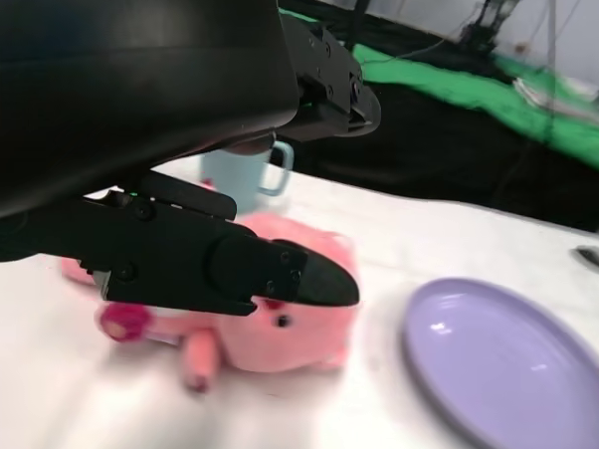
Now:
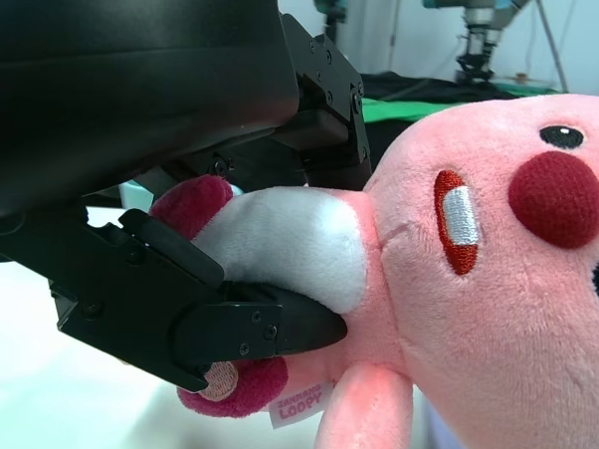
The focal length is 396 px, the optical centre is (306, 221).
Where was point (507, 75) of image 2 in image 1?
[509, 45]
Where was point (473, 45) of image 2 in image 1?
[486, 16]
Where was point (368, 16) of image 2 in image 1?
out of view
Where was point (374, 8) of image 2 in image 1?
out of view
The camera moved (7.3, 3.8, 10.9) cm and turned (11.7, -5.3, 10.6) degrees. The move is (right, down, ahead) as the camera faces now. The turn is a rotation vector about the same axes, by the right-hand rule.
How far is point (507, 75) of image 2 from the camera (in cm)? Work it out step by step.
Same point in image 1: (509, 45)
Lens distortion: small
Without the rotation = (509, 45) rotated by (-11.7, 5.3, -10.6) degrees = (511, 93)
Disparity in y = 93 - 75 = 18 px
Pixels from centre = 93 - 221 = -128 px
Depth = (focal length * move down - pixels from centre * move ahead) / disparity = (396 * 3.8 - (-128) * 10.9) / 18 = (1504.8 - (-1395.2)) / 18 = 2900 / 18 = 161.1 cm
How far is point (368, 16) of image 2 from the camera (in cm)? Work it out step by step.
Same point in image 1: out of view, so can't triangulate
Depth ≈ 158.2 cm
